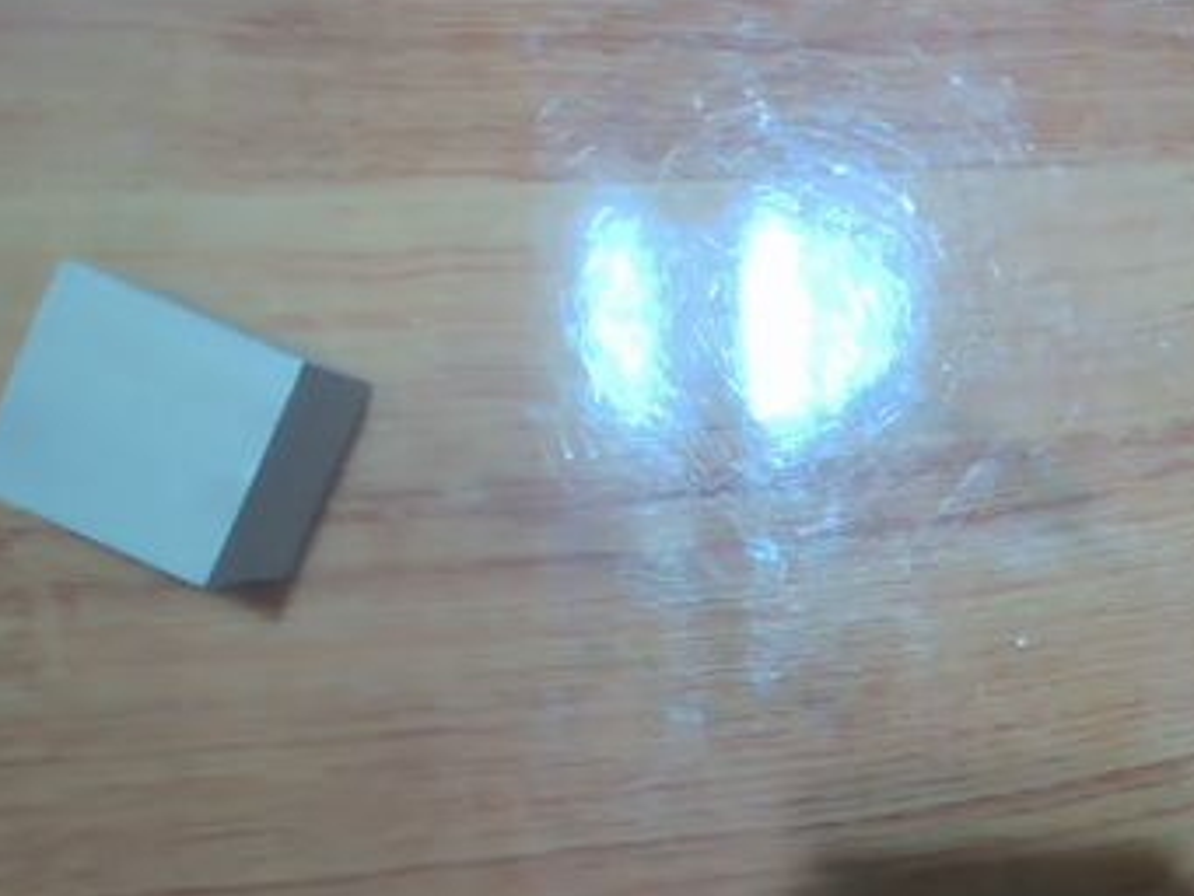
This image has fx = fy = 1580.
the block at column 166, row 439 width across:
3.1 inches
